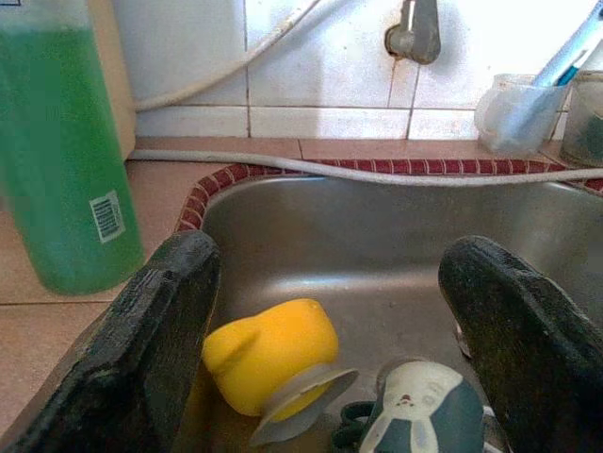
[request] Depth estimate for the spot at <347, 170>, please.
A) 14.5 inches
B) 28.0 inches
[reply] A)
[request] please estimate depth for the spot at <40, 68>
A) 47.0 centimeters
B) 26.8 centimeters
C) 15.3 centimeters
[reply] C)
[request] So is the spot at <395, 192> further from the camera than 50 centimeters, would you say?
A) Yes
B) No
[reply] B)
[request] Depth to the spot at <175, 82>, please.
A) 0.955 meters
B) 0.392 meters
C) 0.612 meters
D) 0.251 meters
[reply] B)
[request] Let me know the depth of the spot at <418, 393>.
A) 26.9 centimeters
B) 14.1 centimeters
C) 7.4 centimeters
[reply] A)
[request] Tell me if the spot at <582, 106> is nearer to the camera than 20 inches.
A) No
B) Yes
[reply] B)
